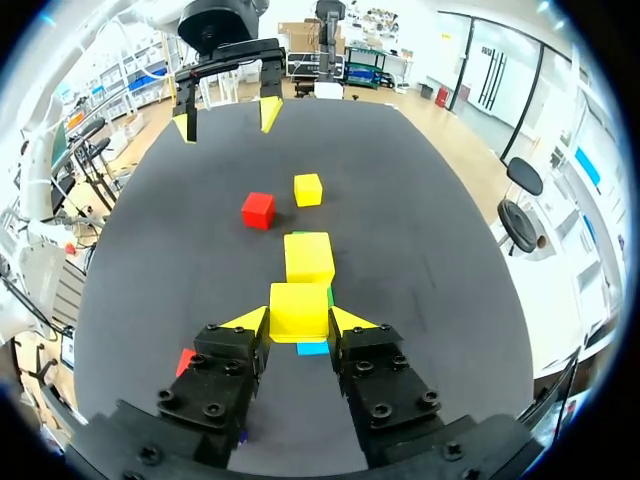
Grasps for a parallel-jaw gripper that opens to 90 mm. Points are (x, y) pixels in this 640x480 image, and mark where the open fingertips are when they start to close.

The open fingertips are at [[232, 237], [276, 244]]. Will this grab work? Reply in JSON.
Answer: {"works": false, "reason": "misses"}

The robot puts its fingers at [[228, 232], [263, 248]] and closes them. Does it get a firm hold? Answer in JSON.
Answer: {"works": false, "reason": "misses"}

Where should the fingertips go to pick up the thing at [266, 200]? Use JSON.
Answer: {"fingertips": [[236, 217], [278, 226]]}

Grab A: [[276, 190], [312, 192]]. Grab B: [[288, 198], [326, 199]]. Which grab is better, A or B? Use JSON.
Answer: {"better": "B", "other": "finger_hits_object"}

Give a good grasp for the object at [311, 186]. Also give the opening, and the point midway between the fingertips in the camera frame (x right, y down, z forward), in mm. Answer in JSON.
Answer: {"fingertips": [[287, 195], [326, 193]], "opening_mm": 52, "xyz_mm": [1, -50, 276]}

